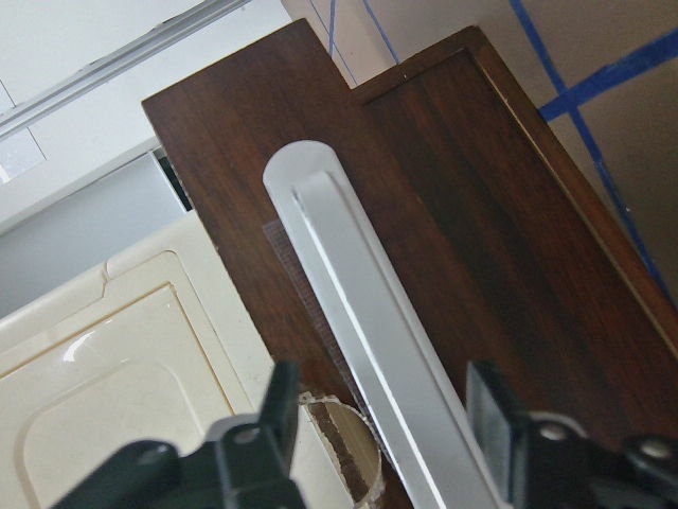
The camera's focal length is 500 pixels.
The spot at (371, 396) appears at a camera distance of 16.9 cm.
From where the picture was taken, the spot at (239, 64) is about 22.5 cm away.
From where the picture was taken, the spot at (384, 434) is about 16.8 cm away.
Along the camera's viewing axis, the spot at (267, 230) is 21.3 cm out.
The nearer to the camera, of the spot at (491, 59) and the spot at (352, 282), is the spot at (352, 282).
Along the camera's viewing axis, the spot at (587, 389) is 26.7 cm out.
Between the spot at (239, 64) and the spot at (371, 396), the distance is 15.6 cm.
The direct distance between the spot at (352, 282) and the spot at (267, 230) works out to 6.2 cm.
